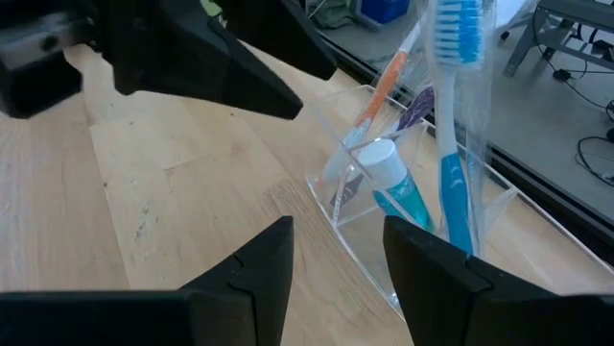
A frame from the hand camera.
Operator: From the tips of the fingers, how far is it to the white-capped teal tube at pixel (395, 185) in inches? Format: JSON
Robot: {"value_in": 3.1}
